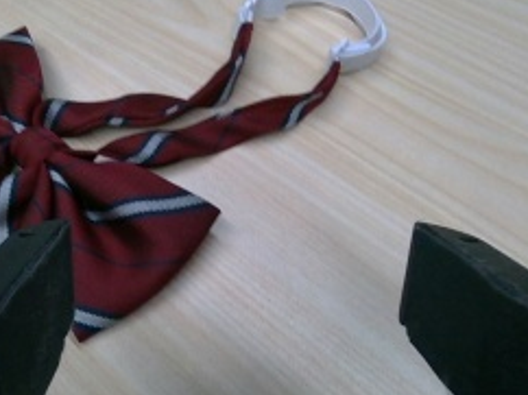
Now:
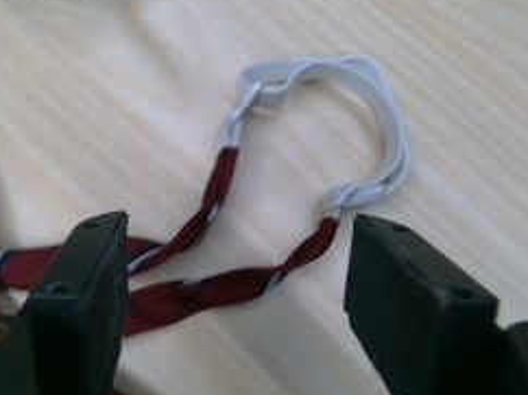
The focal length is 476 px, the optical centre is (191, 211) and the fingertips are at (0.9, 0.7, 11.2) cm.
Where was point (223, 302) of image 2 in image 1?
[256, 131]
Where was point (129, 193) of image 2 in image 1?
[166, 75]
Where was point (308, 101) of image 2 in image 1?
[301, 18]
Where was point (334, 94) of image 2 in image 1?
[320, 13]
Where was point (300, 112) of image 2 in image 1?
[295, 23]
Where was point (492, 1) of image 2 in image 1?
out of view
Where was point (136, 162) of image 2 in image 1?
[169, 57]
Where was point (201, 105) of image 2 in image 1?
[218, 22]
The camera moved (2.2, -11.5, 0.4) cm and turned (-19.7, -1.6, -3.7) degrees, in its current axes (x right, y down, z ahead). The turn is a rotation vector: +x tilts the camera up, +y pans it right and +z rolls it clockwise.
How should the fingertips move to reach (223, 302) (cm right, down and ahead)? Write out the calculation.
In image 1: (256, 131)
Lens distortion: small
Without the rotation = (256, 131) rotated by (19.7, 1.6, 3.7) degrees = (291, -50)
Parallax in y = -50 - 302 = -352 px
Pixels from centre = -50 - 211 = -261 px
Depth = (focal length * move down - pixels from centre * move ahead) / parallax = (476 * (-11.5) - (-261) * 0.4) / (-352) = (-5474 - (-104.4)) / (-352) = -5369.6 / (-352) = 15.3 cm
Right of the camera = (x - centre x) * depth / focal length = (223 - 191) * 15.3 / 476 = 1.0 cm
Down from the camera = (y - centre y) * depth / focal length = (302 - 211) * 15.3 / 476 = 2.9 cm
Offset = (right, down, depth) - fingertips = (1.0, 2.9, 15.3) - (0.9, 0.7, 11.2) = (0.1, 2.2, 4.1) cm
Between the fingers? no
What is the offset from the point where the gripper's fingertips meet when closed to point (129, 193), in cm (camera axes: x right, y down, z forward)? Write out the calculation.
In image 1: (166, 75)
Lens distortion: small
Without the rotation = (166, 75) rotated by (19.7, 1.6, 3.7) degrees = (193, -131)
Parallax in y = -131 - 193 = -324 px
Pixels from centre = -131 - 211 = -342 px
Depth = (focal length * move down - pixels from centre * move ahead) / parallax = (476 * (-11.5) - (-342) * 0.4) / (-324) = (-5474 - (-136.8)) / (-324) = -5337.2 / (-324) = 16.5 cm
Right of the camera = (x - centre x) * depth / focal length = (129 - 191) * 16.5 / 476 = -2.1 cm
Down from the camera = (y - centre y) * depth / focal length = (193 - 211) * 16.5 / 476 = -0.6 cm
Offset = (right, down, depth) - fingertips = (-2.1, -0.6, 16.5) - (0.9, 0.7, 11.2) = (-3.0, -1.3, 5.3) cm
Between the fingers? no
